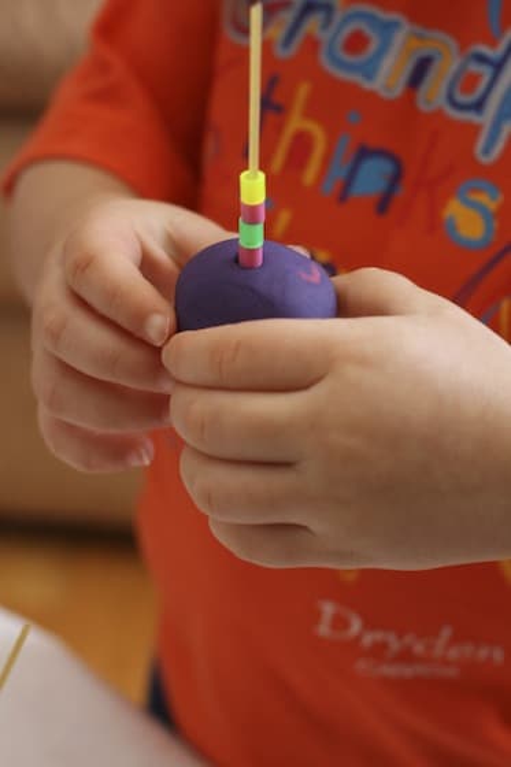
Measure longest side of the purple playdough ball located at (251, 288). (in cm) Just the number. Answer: 4.3
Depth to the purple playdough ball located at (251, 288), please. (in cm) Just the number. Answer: 41.1
